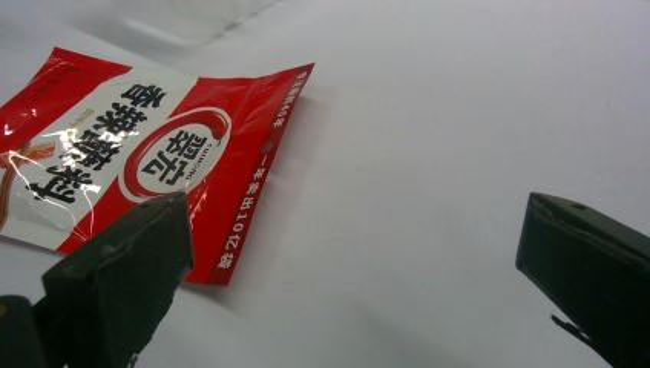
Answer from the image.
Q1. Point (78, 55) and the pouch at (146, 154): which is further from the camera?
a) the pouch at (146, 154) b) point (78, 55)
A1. b) point (78, 55)

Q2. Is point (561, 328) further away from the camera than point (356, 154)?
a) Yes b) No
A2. b) No

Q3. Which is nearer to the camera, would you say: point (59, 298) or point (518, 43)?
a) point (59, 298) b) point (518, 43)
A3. a) point (59, 298)

